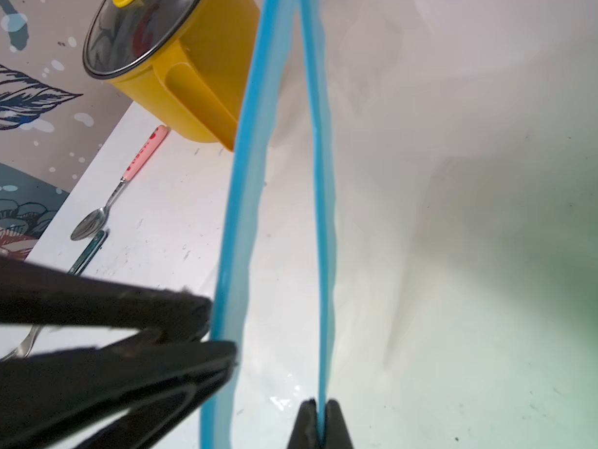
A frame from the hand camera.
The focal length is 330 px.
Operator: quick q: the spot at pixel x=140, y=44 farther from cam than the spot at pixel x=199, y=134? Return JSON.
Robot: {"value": false}
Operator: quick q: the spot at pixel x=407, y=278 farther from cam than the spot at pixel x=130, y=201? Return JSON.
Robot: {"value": false}
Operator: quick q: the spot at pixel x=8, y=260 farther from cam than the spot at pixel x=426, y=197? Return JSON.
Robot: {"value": false}
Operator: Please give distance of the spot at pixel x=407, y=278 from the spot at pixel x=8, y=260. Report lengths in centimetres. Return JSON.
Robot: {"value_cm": 21.7}
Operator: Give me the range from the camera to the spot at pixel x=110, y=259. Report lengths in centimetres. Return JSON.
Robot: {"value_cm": 41.3}
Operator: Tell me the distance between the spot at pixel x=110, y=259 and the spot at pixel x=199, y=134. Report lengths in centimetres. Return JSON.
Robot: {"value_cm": 18.2}
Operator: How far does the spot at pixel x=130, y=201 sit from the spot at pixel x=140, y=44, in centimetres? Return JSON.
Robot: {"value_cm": 20.6}
